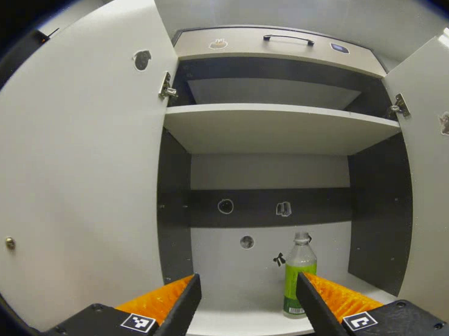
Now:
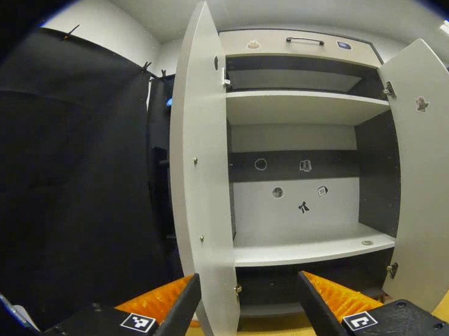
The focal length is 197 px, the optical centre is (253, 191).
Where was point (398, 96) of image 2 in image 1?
[412, 114]
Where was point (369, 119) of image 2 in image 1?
[368, 147]
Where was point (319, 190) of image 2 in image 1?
[300, 239]
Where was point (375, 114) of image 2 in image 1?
[378, 140]
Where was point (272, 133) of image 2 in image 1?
[241, 166]
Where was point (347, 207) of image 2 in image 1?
[334, 259]
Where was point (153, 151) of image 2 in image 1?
hidden
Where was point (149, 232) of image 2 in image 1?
hidden
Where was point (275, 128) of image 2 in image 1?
[246, 158]
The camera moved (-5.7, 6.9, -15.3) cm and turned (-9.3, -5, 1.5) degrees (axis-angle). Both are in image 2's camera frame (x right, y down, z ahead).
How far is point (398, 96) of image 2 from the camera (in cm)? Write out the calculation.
Match in image 1: (412, 114)
Lens distortion: too large to triangulate
Estimated depth: about 34.9 cm
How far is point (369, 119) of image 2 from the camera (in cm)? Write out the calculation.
Match in image 1: (368, 147)
Lens distortion: too large to triangulate
Estimated depth: about 55.4 cm
